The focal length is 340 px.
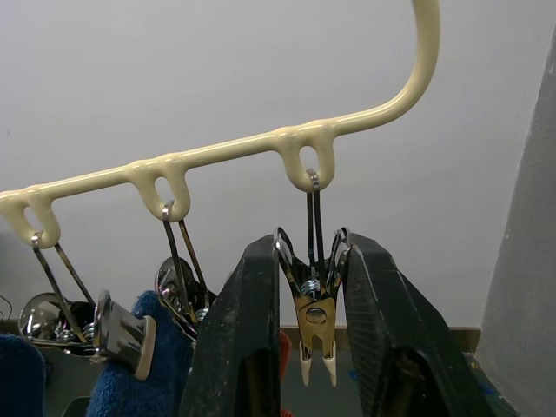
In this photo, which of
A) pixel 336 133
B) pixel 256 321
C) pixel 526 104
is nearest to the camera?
pixel 256 321

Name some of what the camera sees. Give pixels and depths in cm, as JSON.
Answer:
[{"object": "empty end clip", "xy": [314, 323], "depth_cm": 11.0}]

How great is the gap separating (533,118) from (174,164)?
789 millimetres

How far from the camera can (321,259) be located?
112 mm

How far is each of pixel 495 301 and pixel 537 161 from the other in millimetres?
360

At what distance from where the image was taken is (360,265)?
0.08 metres

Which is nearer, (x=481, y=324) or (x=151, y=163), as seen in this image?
(x=151, y=163)

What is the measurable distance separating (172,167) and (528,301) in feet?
2.83

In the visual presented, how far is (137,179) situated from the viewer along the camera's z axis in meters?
0.12

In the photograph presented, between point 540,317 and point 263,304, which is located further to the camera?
point 540,317

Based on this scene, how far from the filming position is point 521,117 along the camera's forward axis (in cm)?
67.6

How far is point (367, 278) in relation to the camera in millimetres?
76

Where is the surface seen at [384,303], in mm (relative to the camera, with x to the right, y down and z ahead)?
(21, 20, 68)

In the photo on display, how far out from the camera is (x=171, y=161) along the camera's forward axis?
11.7 centimetres

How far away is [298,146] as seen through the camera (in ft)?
0.35

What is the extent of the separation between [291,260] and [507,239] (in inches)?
33.27

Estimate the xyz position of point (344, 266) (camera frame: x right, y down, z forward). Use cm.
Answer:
(1.8, 1.7, 9.3)

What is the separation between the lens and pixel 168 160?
4.60 inches
